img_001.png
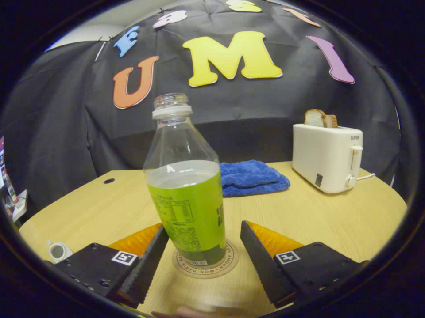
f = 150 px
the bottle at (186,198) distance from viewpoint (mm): 93
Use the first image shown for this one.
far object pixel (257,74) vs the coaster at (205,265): pixel (257,74)
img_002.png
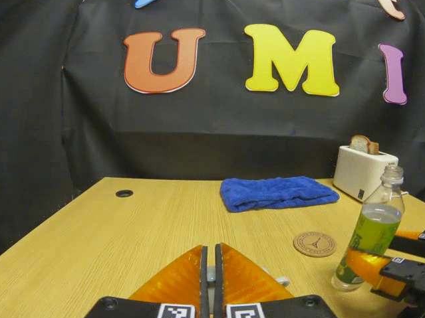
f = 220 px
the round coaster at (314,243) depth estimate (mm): 341
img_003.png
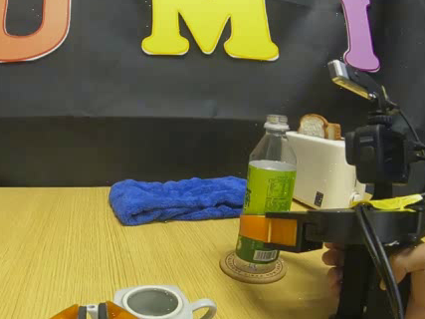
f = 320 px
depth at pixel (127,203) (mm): 502
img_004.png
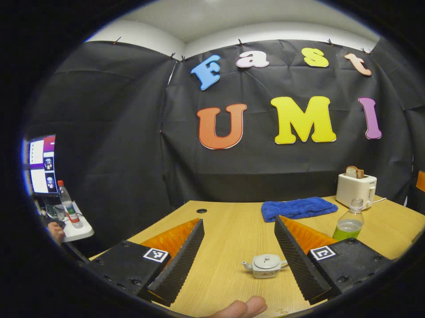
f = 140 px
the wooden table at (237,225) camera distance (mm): 458
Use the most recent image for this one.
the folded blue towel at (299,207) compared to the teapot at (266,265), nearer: teapot
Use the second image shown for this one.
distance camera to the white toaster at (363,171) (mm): 481
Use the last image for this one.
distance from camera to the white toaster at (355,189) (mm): 313
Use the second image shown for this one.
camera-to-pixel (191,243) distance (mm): 366
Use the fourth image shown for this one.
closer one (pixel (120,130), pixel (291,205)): pixel (291,205)
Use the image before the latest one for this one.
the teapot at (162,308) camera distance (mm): 217
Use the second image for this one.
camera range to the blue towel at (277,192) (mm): 546
